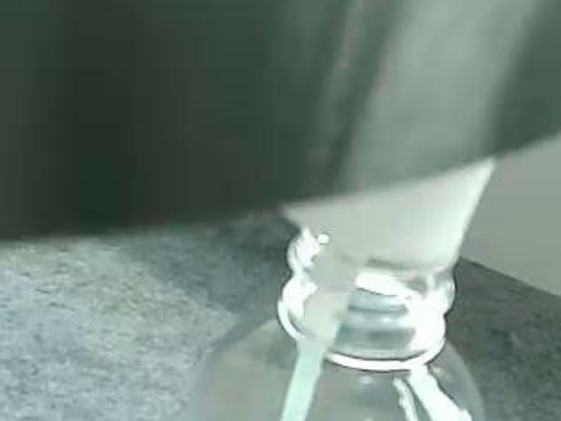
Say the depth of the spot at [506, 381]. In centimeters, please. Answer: 38.7 centimeters
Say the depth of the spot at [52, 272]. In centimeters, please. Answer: 39.7 centimeters
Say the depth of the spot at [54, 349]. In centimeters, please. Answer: 34.2 centimeters
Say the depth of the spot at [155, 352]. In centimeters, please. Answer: 35.3 centimeters
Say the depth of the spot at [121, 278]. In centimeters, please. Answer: 40.4 centimeters
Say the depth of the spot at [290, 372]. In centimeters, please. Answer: 10.5 centimeters
